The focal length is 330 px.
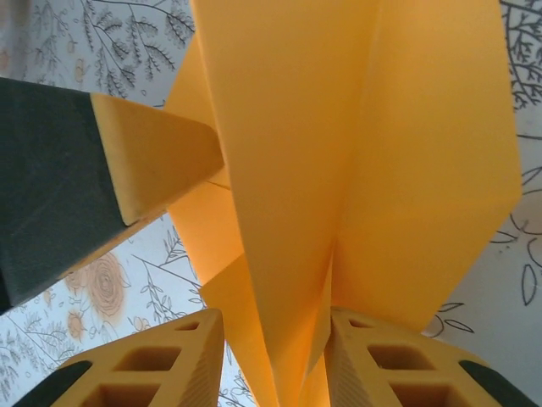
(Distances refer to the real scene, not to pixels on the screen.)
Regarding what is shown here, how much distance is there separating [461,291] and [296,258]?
0.05 m

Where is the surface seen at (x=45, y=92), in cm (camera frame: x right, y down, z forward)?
(-5.4, -2.6, 7.9)

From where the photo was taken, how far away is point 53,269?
0.08 metres

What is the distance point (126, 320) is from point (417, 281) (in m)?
0.17

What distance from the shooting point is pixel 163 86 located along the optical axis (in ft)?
0.52

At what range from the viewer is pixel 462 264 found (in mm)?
89

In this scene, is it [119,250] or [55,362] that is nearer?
[119,250]

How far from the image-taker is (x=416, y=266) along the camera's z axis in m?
0.09

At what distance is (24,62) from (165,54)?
6.60 inches

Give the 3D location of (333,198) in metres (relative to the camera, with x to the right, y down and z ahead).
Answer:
(0.017, -0.001, 0.095)

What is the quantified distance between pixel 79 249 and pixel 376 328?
7.4 cm

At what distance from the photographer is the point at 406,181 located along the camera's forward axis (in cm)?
9.2

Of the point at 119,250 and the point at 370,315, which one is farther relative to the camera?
the point at 119,250

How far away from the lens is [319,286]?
9.7 cm

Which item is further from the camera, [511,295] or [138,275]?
[138,275]

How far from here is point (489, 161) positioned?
0.08m

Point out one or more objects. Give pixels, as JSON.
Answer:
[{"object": "paper plane", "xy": [322, 170]}]

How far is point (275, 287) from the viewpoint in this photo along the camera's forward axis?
0.282 ft
